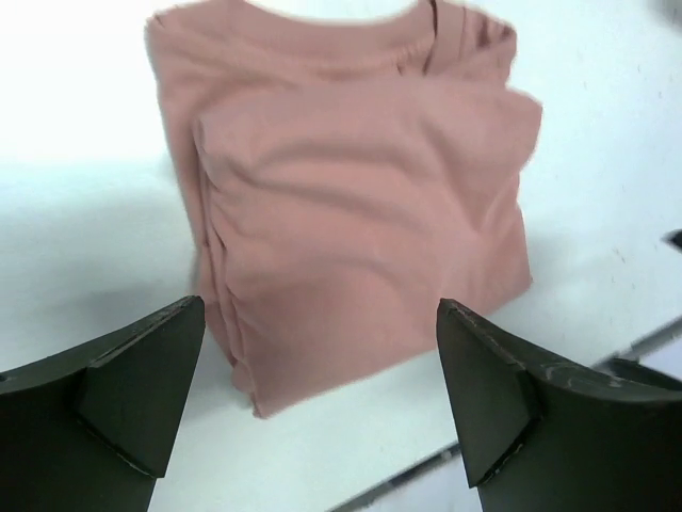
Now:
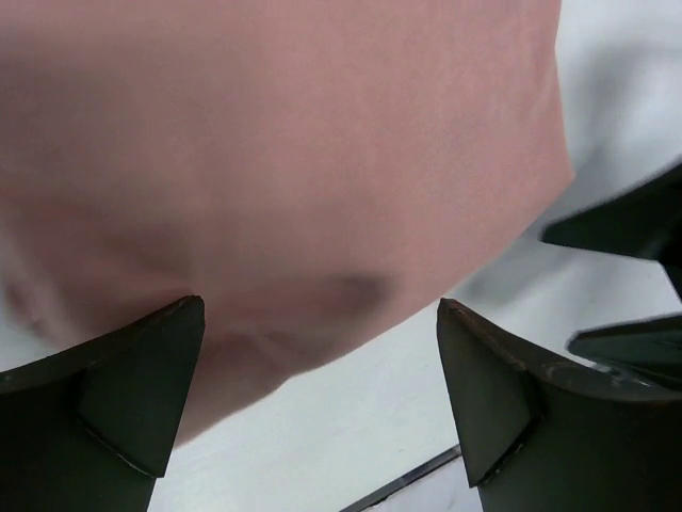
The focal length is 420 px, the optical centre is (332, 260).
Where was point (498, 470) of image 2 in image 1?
on the gripper
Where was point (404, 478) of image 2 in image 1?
[392, 482]
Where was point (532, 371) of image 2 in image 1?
on the gripper
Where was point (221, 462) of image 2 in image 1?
[206, 448]
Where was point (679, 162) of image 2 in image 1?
moved
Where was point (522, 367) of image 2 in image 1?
on the gripper
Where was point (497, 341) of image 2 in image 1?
on the gripper
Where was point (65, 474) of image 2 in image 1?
on the gripper
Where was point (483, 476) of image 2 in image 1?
on the gripper
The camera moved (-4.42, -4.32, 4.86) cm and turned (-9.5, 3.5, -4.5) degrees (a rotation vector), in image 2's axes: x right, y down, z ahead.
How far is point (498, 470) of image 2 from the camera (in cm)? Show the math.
In image 1: it moves with the camera, so can't triangulate
Depth ~ 9.3 cm
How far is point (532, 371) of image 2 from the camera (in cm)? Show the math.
In image 1: it moves with the camera, so can't triangulate
Depth ~ 8.1 cm
